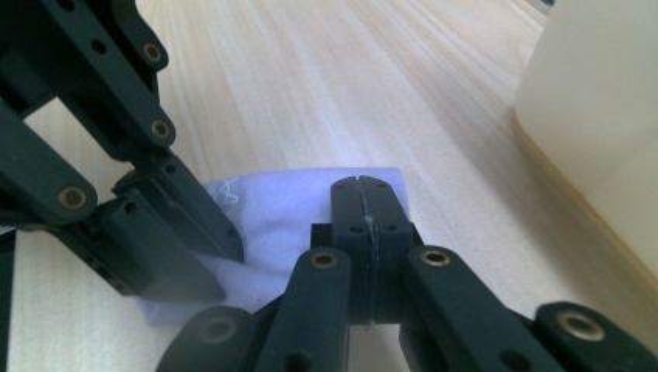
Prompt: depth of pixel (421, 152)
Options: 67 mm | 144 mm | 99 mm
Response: 144 mm

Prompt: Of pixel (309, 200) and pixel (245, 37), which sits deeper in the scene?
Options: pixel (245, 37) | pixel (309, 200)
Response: pixel (245, 37)

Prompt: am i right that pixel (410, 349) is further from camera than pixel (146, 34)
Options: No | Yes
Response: No

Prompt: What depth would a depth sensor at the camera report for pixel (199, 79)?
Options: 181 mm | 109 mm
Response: 181 mm

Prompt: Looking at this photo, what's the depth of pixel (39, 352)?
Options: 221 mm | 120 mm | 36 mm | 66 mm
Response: 120 mm

